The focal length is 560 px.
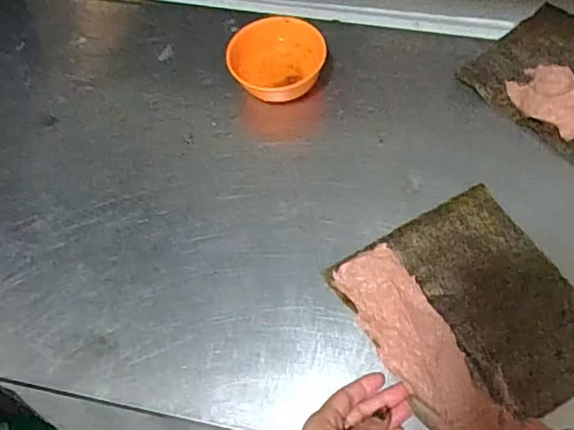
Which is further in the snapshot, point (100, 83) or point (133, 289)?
point (100, 83)

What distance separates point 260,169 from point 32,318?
25.4cm

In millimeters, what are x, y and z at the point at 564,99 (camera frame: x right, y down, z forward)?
(287, -120, 558)

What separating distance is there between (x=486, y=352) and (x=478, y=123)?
249mm

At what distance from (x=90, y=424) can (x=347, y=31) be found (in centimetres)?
58.5

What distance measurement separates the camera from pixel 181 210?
57.3 centimetres

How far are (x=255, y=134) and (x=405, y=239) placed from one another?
0.204m

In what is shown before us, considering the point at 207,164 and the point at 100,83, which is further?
the point at 100,83

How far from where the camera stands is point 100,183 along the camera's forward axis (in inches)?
23.74

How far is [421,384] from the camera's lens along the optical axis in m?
0.447

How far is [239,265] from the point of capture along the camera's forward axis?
0.530 meters

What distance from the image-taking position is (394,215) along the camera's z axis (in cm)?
53.6

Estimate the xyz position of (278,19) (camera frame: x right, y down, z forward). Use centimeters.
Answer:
(-0.9, -22.0, 63.0)

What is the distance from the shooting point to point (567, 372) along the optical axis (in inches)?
17.66

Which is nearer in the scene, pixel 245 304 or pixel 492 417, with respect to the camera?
pixel 492 417

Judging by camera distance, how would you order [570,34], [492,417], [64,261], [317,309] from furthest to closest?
1. [570,34]
2. [64,261]
3. [317,309]
4. [492,417]

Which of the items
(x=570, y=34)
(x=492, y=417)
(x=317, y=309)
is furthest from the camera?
(x=570, y=34)

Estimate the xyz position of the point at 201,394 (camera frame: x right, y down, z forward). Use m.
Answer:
(-0.071, 0.149, 0.473)

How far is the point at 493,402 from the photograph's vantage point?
436 millimetres

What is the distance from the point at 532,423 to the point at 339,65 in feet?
1.420

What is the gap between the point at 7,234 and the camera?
0.573 meters

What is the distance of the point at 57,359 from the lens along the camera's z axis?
1.630 ft

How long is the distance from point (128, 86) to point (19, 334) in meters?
0.303
